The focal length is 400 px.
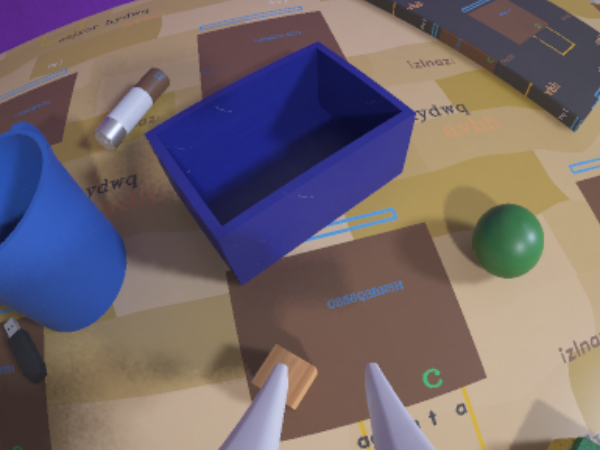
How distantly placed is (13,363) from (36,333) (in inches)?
1.03

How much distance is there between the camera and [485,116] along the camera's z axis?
0.264 m

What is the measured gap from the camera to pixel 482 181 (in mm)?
236

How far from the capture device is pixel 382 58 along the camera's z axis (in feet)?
0.983

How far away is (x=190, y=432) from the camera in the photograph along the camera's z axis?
176 mm

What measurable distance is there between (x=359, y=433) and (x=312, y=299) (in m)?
0.072

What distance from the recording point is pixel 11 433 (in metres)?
0.173

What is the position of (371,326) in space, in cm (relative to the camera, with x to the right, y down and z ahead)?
(3.6, 5.1, 19.7)

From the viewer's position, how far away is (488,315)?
194 millimetres

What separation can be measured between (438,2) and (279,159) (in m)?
0.230

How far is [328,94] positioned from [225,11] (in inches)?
7.20

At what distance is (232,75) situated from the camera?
0.980 ft

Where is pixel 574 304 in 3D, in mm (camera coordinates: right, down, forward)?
(157, 46, 191)

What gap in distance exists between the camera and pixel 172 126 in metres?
0.206
